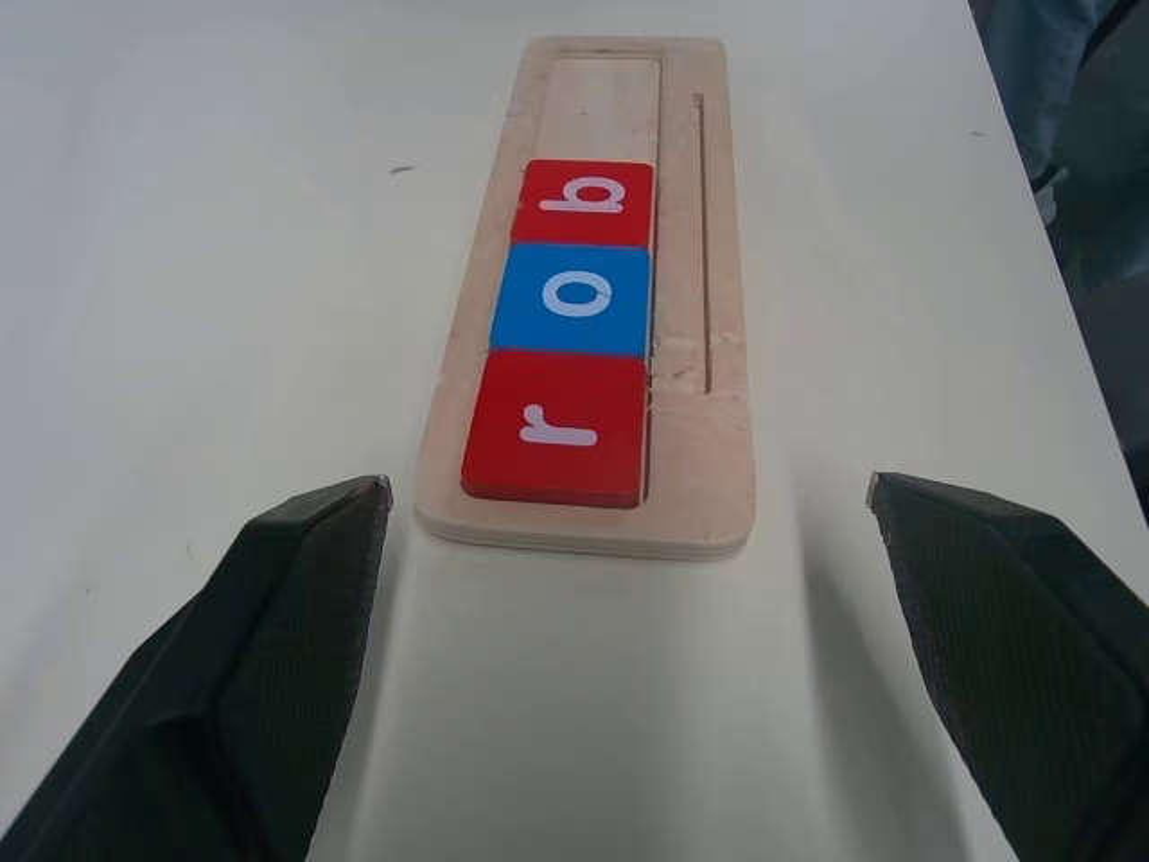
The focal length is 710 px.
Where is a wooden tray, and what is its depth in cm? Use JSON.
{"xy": [616, 99], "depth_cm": 19.0}
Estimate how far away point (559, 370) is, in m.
0.129
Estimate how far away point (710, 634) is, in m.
0.113
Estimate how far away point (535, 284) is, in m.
0.143
